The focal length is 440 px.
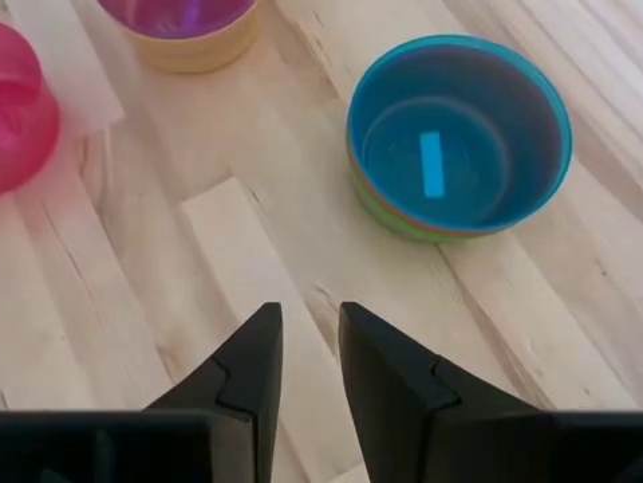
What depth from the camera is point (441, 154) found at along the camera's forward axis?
0.29m

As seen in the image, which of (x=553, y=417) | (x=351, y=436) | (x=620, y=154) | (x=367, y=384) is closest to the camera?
(x=553, y=417)

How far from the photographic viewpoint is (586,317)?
277 millimetres

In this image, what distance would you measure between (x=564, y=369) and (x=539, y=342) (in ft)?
0.07

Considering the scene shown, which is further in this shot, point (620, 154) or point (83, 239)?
point (620, 154)

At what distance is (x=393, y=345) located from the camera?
0.269ft

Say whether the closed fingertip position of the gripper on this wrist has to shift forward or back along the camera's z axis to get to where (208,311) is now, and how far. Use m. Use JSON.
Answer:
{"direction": "forward", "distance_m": 0.149}

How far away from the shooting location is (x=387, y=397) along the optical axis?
77 mm

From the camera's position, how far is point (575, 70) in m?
0.33

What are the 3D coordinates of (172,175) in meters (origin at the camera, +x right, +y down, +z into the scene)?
(-0.101, -0.045, 0.283)

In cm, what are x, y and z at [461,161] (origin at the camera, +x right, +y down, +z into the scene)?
(8.9, -5.1, 29.0)

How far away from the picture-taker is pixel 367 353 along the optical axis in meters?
0.09

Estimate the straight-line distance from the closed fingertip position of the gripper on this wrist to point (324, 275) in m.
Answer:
0.16

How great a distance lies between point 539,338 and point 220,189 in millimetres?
217

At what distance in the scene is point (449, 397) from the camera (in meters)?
0.06

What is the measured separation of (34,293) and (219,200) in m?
0.13

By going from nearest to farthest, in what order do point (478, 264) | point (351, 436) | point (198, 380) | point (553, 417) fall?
point (553, 417)
point (198, 380)
point (351, 436)
point (478, 264)

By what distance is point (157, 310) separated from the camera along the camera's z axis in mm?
257

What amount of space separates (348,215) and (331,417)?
123 millimetres

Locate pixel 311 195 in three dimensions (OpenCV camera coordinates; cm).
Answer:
(-0.7, -3.0, 28.6)

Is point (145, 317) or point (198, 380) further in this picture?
point (145, 317)

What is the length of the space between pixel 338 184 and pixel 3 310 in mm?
227

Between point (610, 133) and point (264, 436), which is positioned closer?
point (264, 436)

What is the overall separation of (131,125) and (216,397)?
280mm

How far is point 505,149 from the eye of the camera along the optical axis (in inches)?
11.08

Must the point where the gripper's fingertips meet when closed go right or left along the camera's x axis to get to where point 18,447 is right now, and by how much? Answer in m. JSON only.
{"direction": "left", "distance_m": 0.023}

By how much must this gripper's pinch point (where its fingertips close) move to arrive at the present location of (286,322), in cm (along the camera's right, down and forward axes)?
(-2.1, 3.0, 15.2)
